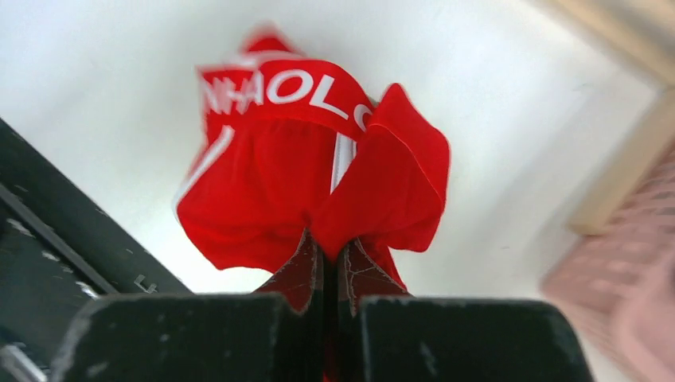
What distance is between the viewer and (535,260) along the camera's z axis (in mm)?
245

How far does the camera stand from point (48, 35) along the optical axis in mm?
260

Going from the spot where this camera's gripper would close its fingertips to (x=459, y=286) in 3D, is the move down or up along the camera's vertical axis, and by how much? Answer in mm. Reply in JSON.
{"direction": "down", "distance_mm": 50}

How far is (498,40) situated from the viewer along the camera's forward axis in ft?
0.842

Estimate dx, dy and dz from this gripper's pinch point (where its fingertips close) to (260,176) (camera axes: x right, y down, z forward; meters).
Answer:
(-0.031, -0.024, 0.000)

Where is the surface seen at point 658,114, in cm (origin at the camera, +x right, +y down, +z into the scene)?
(23.2, -5.5, 24.5)

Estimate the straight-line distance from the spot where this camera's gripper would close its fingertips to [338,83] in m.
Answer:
0.065

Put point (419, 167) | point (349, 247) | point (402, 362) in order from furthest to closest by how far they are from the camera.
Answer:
point (419, 167)
point (349, 247)
point (402, 362)

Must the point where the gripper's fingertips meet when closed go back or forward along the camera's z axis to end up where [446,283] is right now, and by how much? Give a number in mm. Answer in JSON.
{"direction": "forward", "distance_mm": 94}

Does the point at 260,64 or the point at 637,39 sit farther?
the point at 637,39

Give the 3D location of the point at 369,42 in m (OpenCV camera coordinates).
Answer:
(0.025, -0.112, 0.257)

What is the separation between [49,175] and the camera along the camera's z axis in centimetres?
25.3

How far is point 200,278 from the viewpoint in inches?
9.68

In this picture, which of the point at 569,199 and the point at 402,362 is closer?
the point at 402,362

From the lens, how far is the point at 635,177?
8.96 inches

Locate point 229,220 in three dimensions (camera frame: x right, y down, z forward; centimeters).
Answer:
(-4.8, 1.3, 15.5)

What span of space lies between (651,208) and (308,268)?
22.9cm

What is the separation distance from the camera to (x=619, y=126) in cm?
25.1

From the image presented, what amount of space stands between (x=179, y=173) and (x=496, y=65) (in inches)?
9.76

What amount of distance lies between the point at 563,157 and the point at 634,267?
9.3cm

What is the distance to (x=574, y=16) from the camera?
0.842ft

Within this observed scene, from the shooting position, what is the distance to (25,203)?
0.251 meters

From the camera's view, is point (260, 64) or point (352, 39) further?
point (352, 39)

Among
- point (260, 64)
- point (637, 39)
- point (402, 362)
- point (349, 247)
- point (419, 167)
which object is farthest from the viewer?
point (637, 39)

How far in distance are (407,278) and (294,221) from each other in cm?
13.5

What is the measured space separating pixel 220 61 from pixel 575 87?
0.266m

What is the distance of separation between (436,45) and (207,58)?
0.566ft
